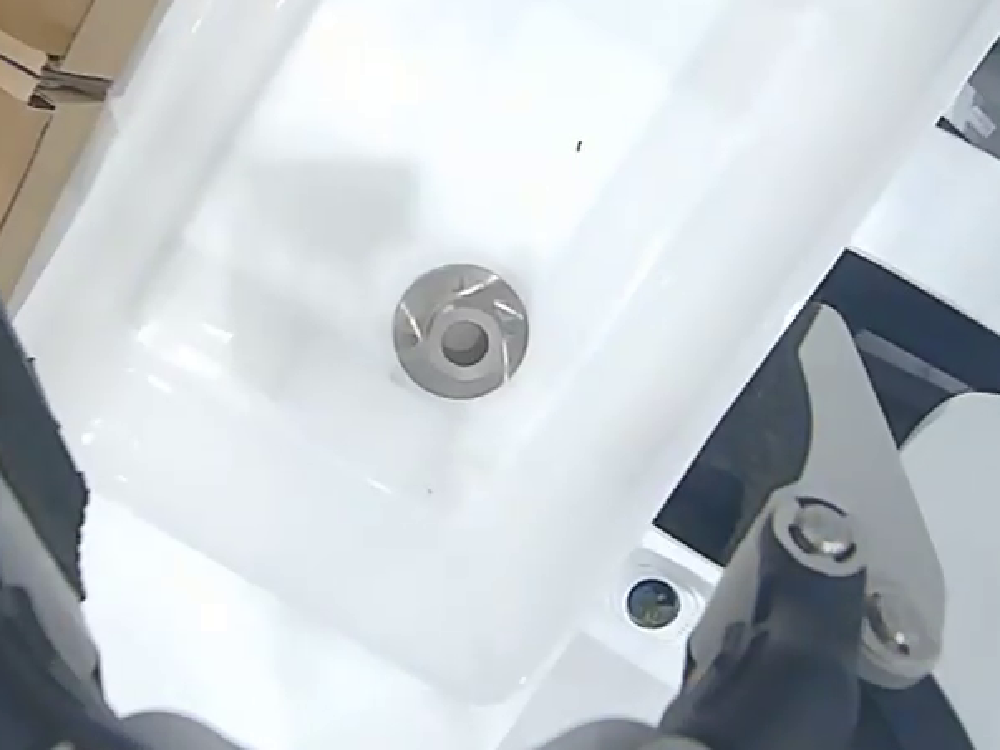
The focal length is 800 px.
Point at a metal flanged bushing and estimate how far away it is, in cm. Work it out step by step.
Pixel: (460, 329)
Opposite edges: (392, 331), (528, 331)
Size in the image = 528 − 392 = 136 px
True size ≈ 5.6 cm
Distance from the camera = focal length × true size / size in the image = 800 × 5.6 / 136 = 32.9 cm
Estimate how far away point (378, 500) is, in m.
0.35
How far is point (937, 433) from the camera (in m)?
0.38
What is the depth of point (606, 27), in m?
0.32
